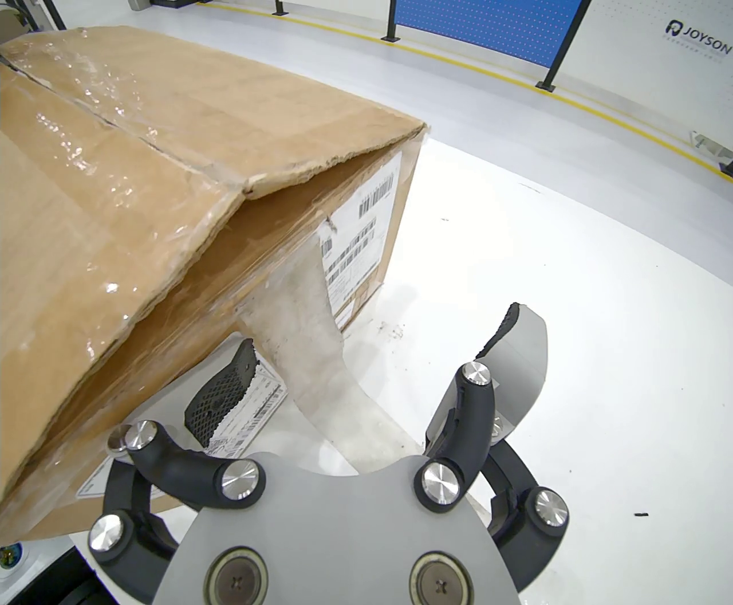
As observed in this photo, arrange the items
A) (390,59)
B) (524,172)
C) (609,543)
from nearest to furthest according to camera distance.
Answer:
(609,543) → (524,172) → (390,59)

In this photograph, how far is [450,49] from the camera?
7.113 ft

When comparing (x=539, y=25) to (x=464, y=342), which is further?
(x=539, y=25)

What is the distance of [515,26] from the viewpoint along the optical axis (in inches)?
71.14

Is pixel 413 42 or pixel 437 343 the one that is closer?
pixel 437 343

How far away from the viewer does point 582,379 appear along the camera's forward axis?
241 millimetres

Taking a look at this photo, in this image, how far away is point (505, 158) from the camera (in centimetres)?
149.7

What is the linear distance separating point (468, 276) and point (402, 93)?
2111 millimetres

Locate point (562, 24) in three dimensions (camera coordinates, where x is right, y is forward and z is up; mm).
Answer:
(1497, 1642, 1939)

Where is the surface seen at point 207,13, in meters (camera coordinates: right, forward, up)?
(-1.496, 2.700, 3.110)

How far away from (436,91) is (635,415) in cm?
231.5

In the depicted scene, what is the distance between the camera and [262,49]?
2.202 metres

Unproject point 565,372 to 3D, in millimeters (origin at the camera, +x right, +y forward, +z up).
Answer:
(201, 244, -65)

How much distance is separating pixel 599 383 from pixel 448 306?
0.154 metres

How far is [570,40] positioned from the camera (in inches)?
66.12

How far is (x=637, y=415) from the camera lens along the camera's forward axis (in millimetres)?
224

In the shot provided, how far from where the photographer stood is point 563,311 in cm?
27.4

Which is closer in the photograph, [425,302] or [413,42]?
[425,302]

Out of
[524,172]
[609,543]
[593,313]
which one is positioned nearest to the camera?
[609,543]

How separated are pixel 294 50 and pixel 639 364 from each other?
3.013 m

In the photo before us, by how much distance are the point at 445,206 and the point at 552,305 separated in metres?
0.168

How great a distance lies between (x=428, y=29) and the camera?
2137mm

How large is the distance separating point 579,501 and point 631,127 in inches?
109.04
